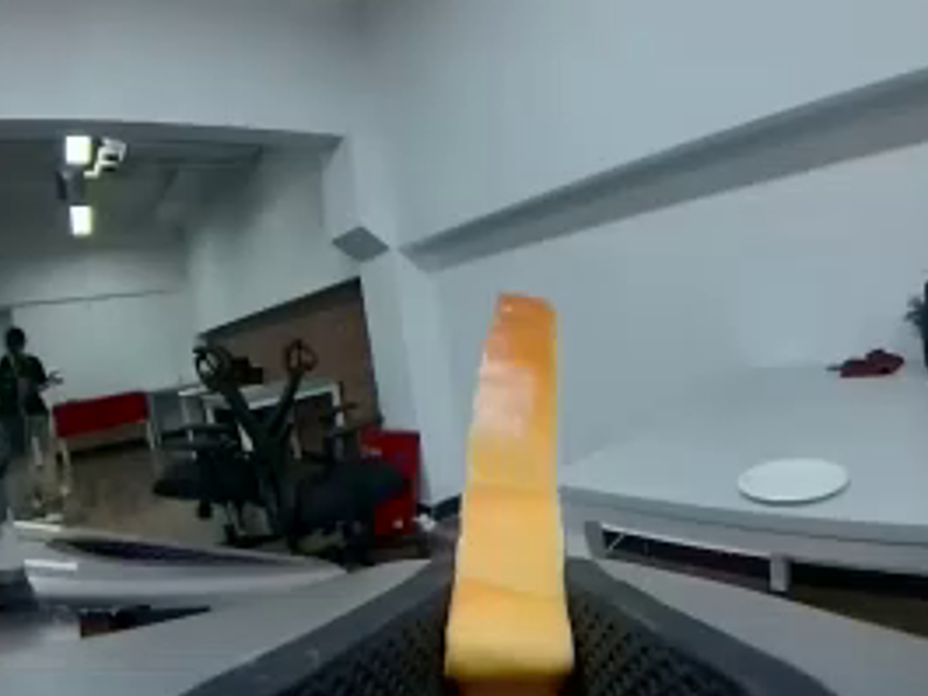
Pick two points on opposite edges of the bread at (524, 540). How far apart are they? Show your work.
Physical size ≈ 2.2 cm
Edges: (456, 540), (562, 540)
Size in the image = 562 - 456 = 106 px
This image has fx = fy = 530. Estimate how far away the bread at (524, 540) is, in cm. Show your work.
Distance = focal length * physical size / size in the image = 530 * 2.2 / 106 = 11.0 cm
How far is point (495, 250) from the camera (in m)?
2.297
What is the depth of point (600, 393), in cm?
196.0
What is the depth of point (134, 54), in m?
1.821
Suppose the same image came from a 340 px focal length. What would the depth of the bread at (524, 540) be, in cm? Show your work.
Distance = focal length * physical size / size in the image = 340 * 2.2 / 106 = 7.1 cm
